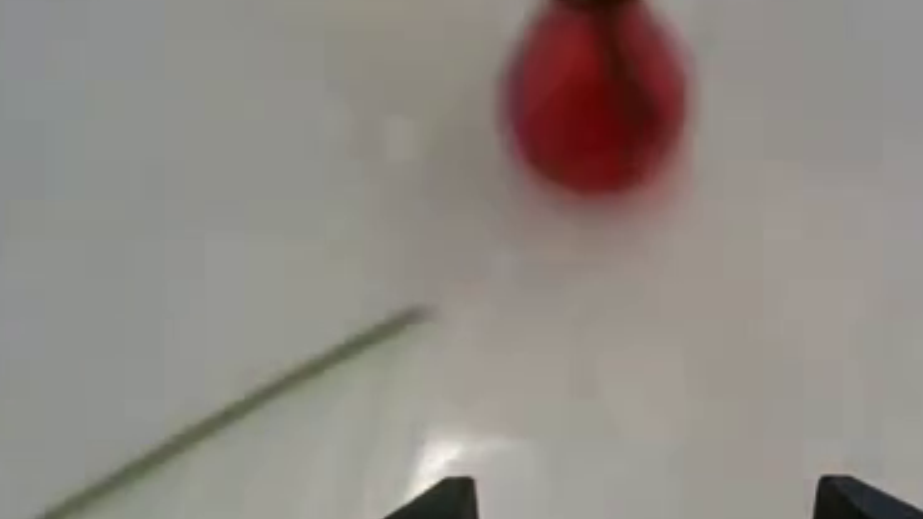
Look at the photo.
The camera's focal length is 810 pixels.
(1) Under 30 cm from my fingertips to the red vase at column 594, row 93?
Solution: Yep
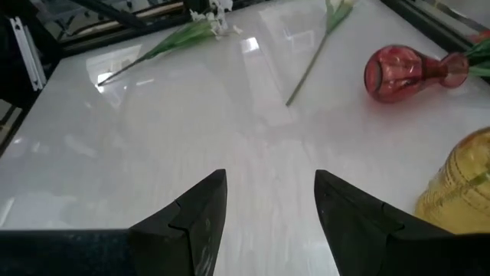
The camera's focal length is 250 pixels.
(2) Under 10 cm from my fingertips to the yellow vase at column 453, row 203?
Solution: Nope
